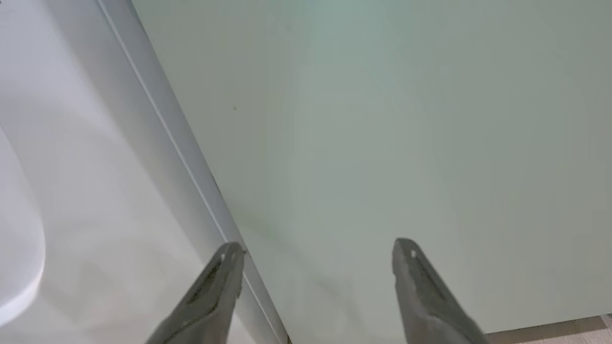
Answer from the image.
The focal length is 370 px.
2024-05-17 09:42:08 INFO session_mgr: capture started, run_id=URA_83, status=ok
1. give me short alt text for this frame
A wrist-camera view of a large, plain pale green panel with a smooth white surface on the left.
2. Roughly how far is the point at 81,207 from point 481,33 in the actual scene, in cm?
27.6cm
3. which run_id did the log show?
The run_id in the log is URA_83.
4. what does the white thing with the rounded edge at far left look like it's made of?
It looks like smooth plastic or painted metal, though it's hard to be certain which.
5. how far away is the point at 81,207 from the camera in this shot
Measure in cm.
25.6cm
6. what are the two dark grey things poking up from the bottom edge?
gripper fingers
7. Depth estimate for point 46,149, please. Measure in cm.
22.7cm
